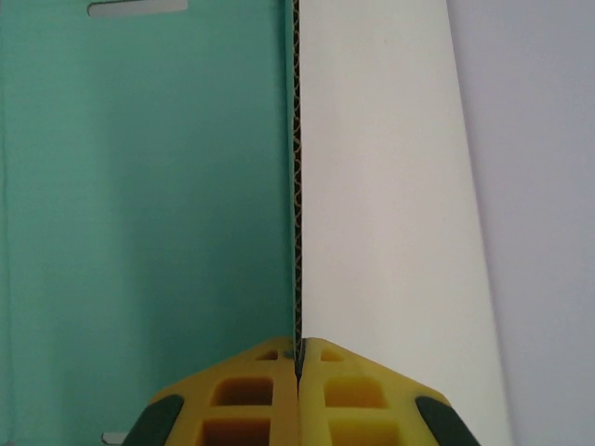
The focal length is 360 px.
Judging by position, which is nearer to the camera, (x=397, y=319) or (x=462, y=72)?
(x=397, y=319)

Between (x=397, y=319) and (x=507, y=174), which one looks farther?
(x=507, y=174)

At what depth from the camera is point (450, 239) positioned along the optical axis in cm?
40.8

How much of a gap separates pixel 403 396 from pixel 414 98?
0.368m

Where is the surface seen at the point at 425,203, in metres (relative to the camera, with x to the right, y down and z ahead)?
(0.129, -0.020, 0.373)

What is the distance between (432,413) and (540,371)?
1.719ft

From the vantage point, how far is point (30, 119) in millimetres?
133

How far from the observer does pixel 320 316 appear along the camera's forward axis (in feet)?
0.817

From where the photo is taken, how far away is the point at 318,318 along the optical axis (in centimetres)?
24.8

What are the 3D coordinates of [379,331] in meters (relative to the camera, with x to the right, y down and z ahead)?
(0.065, 0.089, 0.296)

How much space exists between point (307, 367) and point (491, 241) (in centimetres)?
48.1

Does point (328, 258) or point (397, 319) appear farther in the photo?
point (397, 319)

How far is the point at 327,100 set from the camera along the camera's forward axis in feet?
0.910

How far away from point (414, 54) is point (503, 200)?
0.720ft

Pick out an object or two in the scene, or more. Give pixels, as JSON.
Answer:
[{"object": "card", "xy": [140, 233]}]

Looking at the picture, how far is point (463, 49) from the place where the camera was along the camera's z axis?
0.473 metres

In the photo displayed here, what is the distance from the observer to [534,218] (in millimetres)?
441

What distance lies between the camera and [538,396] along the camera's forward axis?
473 mm
